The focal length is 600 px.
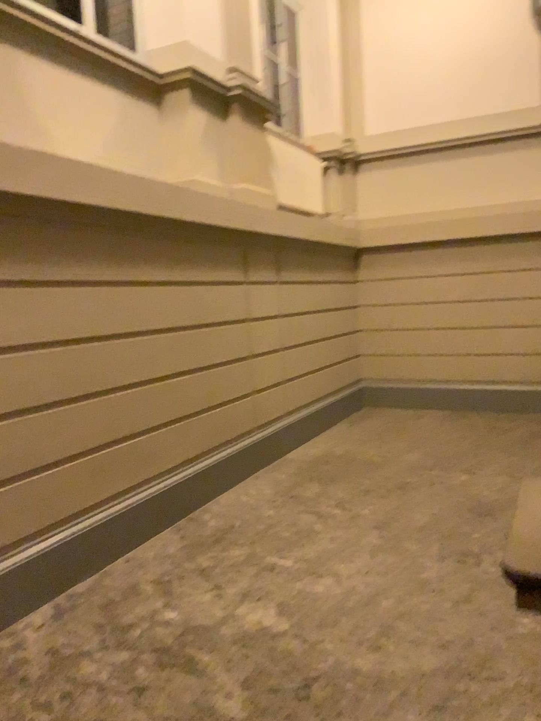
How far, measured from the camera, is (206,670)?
2.29 m

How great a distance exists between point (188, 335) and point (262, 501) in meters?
1.27

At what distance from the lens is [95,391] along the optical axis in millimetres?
3332

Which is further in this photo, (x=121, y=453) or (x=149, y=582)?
(x=121, y=453)

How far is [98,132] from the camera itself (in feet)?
12.9

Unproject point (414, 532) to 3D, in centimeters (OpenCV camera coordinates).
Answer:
(84, 105, 349)

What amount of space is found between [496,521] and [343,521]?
0.90 meters

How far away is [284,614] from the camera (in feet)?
8.79

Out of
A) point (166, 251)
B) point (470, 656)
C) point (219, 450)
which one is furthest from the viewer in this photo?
point (219, 450)

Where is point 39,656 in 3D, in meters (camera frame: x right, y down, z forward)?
(-0.94, 1.24, 2.45)

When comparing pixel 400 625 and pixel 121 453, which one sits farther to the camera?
pixel 121 453

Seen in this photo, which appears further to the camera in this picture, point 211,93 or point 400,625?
point 211,93

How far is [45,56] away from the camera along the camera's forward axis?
11.5 ft

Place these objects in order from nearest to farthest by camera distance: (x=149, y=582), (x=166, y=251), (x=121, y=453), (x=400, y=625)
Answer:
(x=400, y=625)
(x=149, y=582)
(x=121, y=453)
(x=166, y=251)

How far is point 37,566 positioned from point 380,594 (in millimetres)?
1641

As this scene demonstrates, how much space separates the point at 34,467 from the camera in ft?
9.61

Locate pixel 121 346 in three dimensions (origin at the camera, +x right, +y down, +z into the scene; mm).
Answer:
(-874, -36, 3533)

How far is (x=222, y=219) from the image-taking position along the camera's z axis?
4.40 meters

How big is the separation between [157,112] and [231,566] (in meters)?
3.18

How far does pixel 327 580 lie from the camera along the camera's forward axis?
9.78ft

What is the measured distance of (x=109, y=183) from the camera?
334 cm

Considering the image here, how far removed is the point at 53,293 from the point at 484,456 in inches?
139

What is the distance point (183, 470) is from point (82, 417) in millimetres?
1072
